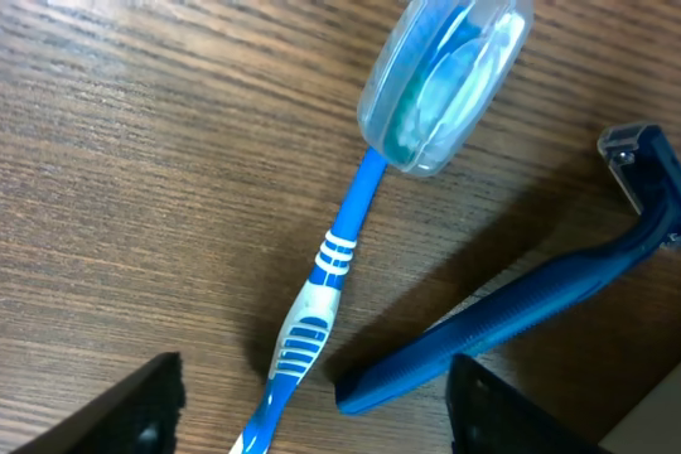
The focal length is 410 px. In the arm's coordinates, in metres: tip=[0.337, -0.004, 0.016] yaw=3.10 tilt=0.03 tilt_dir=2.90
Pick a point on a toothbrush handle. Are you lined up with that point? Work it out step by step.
Toothbrush handle: pixel (310, 329)
Spot straight below the gripper: (312, 310)
Gap right in the image ≈ 0.000 m
Gap up in the image ≈ -0.006 m
Image right, in the arm's axes = (cos(yaw), sin(yaw)) = (cos(3.10), sin(3.10)) = (-0.999, 0.042)
Image up, in the arm's axes = (-sin(yaw), cos(yaw)) = (-0.042, -0.999)
Move = gap right * image right + gap up * image up = 0.000 * (-0.999, 0.042) + (-0.006) * (-0.042, -0.999) = (0.000, 0.006) m
Goal = tip + move = (0.337, -0.004) + (0.000, 0.006) = (0.337, 0.002) m
Length of the move = sqrt(0.000^2 + 0.006^2) = 0.006 m
Lined up (within 0.02 m)? 0.006 < 0.02, so yes
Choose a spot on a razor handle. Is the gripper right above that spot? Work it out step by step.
Razor handle: pixel (506, 320)
Spot straight below the gripper: (312, 310)
Gap right in the image ≈ 0.051 m
Gap up in the image ≈ 0.004 m
Image right, in the arm's axes = (cos(yaw), sin(yaw)) = (cos(3.10), sin(3.10)) = (-0.999, 0.042)
Image up, in the arm's axes = (-sin(yaw), cos(yaw)) = (-0.042, -0.999)
Move = gap right * image right + gap up * image up = 0.051 * (-0.999, 0.042) + 0.004 * (-0.042, -0.999) = (-0.051, -0.002) m
Goal = tip + move = (0.337, -0.004) + (-0.051, -0.002) = (0.286, -0.006) m
Length of the move = sqrt((-0.051)^2 + (-0.002)^2) = 0.051 m
Lined up (within 0.02 m)? 0.051 >= 0.02, so no
